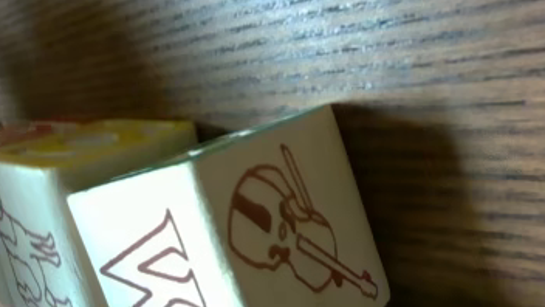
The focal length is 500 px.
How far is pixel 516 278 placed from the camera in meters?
0.065

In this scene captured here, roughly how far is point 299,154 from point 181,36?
3.7 centimetres

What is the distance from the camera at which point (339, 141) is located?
7.2 centimetres

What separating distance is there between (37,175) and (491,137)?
0.062 meters

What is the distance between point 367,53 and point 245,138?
2.2cm

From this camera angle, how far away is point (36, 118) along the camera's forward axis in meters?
0.129

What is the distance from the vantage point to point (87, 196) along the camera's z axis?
6.5 centimetres

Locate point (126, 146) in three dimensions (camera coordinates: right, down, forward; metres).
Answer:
(-0.024, -0.001, 0.081)

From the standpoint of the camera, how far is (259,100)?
8.2cm

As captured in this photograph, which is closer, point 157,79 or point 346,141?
point 346,141

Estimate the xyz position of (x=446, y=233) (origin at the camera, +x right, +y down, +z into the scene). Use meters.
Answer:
(0.024, 0.011, 0.069)

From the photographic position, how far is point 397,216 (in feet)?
0.240

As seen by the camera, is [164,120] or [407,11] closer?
[407,11]

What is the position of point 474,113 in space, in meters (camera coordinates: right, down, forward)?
(0.025, -0.005, 0.062)

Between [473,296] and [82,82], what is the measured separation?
9.0cm

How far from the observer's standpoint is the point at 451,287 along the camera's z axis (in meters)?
0.071

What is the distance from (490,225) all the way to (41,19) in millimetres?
103

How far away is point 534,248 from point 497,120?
17 mm

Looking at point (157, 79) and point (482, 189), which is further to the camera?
point (157, 79)

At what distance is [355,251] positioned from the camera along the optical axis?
0.069m

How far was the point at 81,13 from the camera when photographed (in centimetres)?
10.5
